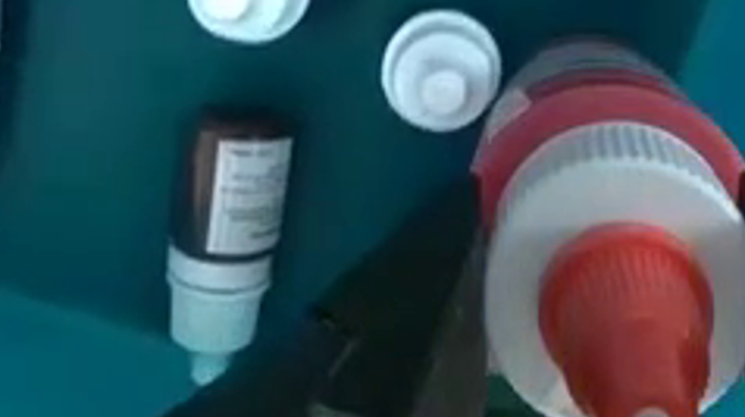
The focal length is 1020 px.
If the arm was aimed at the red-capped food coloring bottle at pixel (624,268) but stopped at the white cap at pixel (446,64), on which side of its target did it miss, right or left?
left
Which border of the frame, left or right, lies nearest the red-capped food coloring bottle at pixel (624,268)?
right
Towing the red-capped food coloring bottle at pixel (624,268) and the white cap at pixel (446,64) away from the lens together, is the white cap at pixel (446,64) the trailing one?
no
